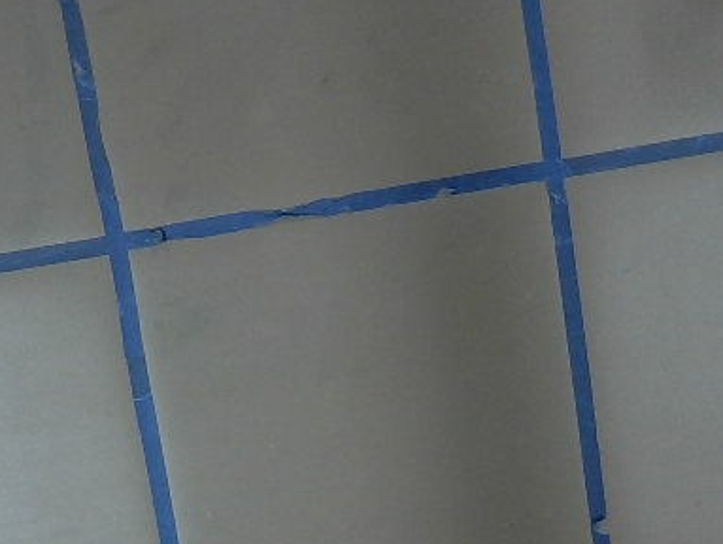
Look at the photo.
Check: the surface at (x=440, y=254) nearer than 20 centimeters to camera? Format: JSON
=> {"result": false}
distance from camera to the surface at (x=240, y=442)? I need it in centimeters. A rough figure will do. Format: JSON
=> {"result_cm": 47}
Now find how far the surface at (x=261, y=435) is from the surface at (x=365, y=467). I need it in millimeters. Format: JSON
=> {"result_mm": 60}
